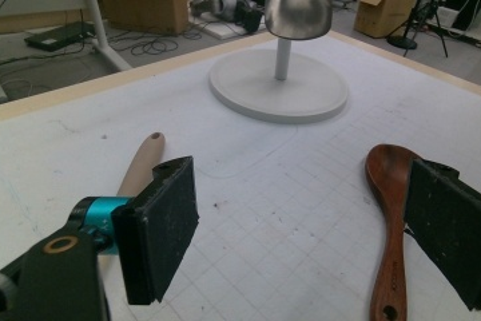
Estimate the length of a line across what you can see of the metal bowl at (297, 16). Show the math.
Real size ≈ 8.0 cm
Edge pixels: (266, 20), (332, 20)
Size in the image = 332 - 266 = 66 px
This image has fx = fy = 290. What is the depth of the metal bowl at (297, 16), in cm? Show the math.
Distance from the camera = focal length * real size / size in the image = 290 * 8.0 / 66 = 35.2 cm
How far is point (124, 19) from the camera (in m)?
2.064
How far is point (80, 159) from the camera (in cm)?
28.4
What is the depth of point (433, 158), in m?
0.352
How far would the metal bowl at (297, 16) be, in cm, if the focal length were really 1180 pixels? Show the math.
Distance from the camera = focal length * real size / size in the image = 1180 * 8.0 / 66 = 143.0 cm
